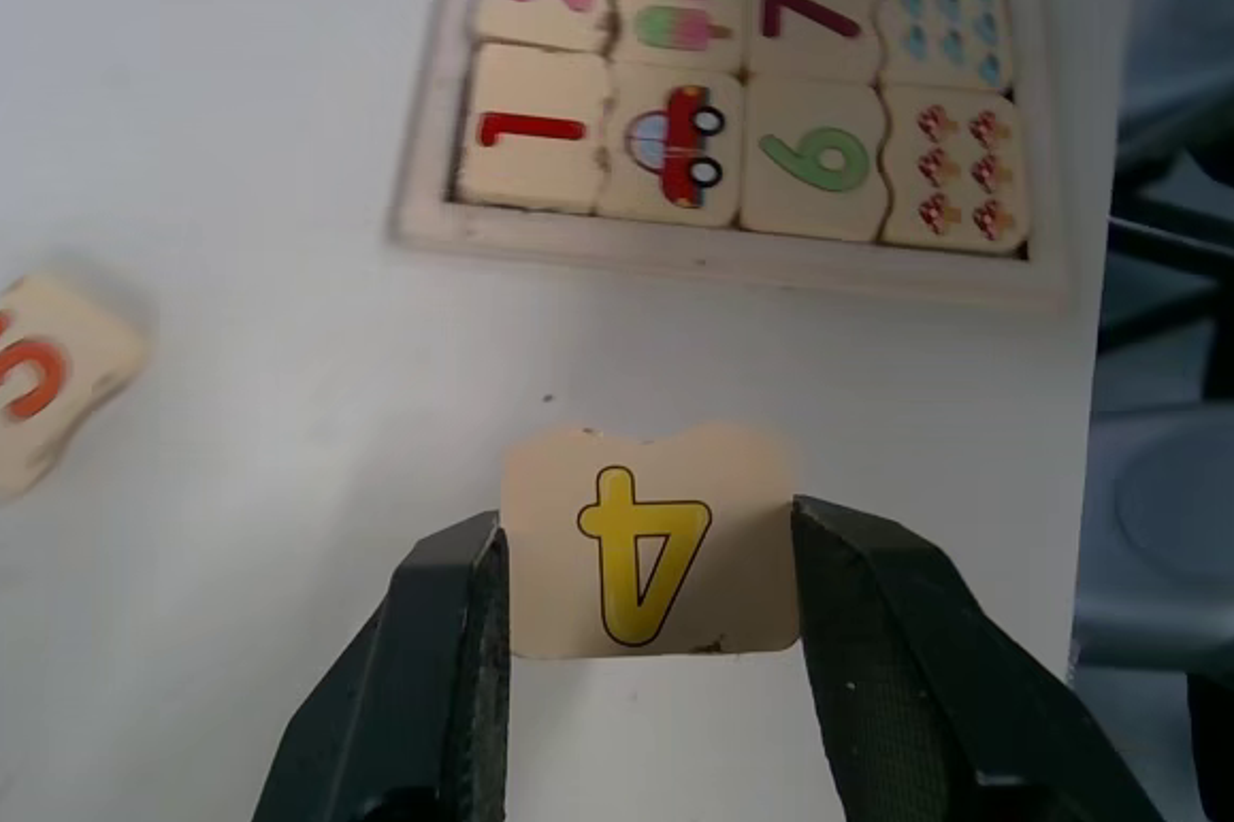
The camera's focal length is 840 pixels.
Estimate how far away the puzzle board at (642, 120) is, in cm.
17.3
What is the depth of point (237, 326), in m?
0.156
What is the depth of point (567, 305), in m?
0.158
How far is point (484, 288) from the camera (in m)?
0.159
